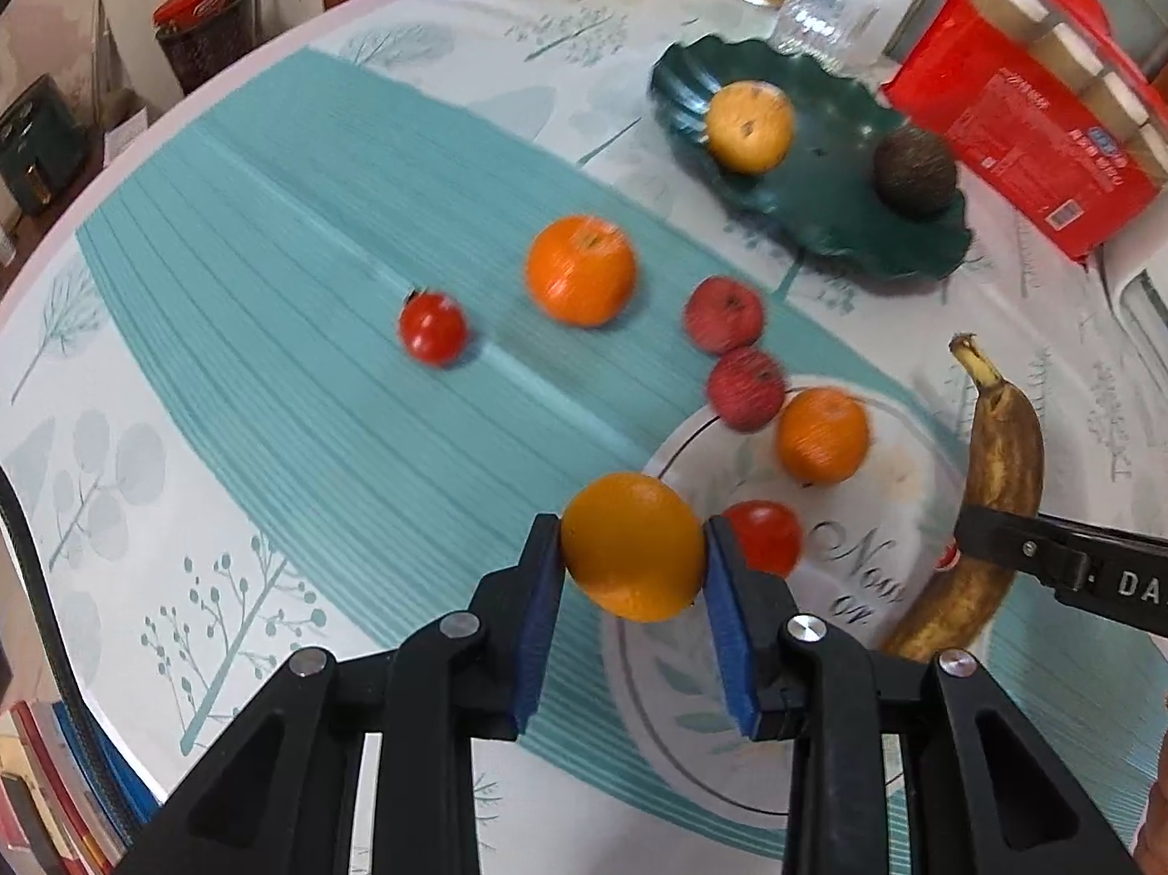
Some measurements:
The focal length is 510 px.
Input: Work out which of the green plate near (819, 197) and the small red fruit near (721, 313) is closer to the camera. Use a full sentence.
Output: Comparing the green plate near (819, 197) with the small red fruit near (721, 313), the nearer to the camera is the small red fruit.
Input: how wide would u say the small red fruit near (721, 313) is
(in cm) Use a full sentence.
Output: The real width of the small red fruit near (721, 313) is roughly 3.3 cm.
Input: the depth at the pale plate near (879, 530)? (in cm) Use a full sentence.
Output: The distance between the lens and the pale plate near (879, 530) is 20.7 cm.
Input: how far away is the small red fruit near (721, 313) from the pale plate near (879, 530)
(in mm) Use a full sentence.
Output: A straight line from the pale plate near (879, 530) to the small red fruit near (721, 313) would be 121 mm long.
